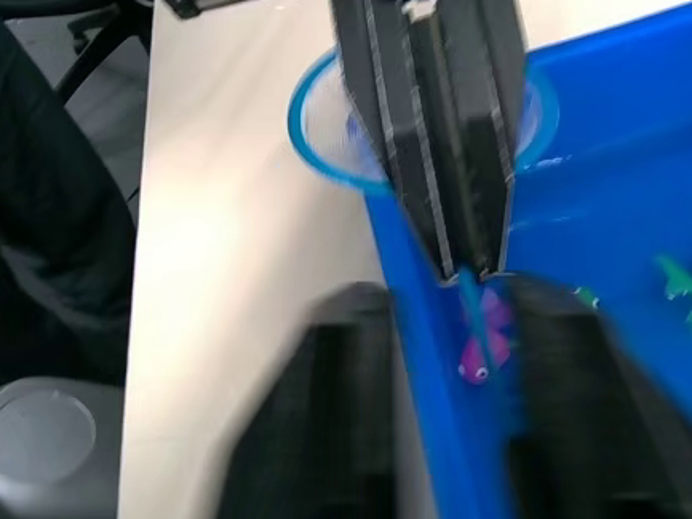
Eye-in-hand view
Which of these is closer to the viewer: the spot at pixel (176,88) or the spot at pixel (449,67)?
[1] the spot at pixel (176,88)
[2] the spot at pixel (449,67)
2

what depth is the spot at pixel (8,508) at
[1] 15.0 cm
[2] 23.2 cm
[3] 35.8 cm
3

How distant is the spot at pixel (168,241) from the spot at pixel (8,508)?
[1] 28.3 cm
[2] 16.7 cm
2

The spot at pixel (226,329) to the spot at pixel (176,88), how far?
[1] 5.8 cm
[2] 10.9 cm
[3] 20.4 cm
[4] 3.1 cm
3

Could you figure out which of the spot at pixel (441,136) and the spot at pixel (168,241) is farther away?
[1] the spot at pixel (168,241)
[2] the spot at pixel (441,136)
1

